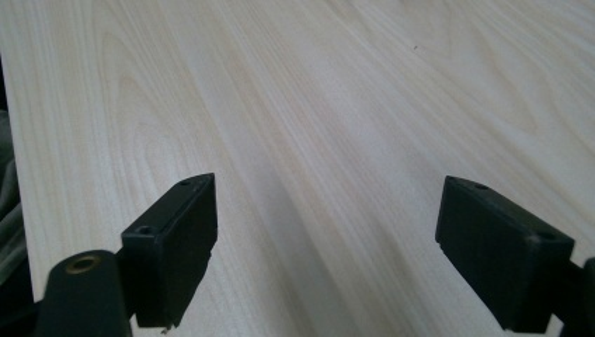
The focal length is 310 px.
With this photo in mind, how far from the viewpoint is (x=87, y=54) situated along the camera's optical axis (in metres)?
0.193

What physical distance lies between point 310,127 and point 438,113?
0.063 m

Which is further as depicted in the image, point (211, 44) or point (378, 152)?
point (211, 44)

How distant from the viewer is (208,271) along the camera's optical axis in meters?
0.134

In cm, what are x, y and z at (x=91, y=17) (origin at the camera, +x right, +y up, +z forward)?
(-14.0, 10.3, 20.6)

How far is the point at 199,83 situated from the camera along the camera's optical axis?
174 mm

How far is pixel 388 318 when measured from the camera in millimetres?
120

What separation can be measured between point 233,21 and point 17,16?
160mm

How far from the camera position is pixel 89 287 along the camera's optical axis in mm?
55

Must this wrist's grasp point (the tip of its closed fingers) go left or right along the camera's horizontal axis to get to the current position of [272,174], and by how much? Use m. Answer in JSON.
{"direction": "left", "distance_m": 0.020}

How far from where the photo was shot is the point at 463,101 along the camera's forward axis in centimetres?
15.1

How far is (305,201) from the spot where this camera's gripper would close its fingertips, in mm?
31

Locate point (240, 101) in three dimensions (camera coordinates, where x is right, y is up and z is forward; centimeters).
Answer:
(-3.1, 3.6, 16.6)

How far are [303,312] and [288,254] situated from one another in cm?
2.4

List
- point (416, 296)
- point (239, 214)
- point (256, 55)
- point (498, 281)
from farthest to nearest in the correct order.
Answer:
point (256, 55)
point (239, 214)
point (416, 296)
point (498, 281)

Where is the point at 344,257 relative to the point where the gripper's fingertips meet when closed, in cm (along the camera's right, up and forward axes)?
(1.1, -3.2, 1.8)

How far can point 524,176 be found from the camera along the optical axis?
13.4cm

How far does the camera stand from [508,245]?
0.224ft

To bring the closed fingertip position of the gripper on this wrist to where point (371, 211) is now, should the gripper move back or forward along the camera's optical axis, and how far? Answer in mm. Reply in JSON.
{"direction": "forward", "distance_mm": 23}

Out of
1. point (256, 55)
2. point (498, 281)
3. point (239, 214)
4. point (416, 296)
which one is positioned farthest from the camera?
point (256, 55)

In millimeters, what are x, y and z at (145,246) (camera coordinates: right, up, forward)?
(-31, -16, 63)

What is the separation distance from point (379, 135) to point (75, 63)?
192 mm

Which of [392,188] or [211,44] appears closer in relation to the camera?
[392,188]

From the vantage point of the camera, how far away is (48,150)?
0.168 m

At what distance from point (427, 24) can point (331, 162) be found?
0.329 ft

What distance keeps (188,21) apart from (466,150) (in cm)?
17.9

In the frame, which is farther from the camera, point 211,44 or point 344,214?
point 211,44
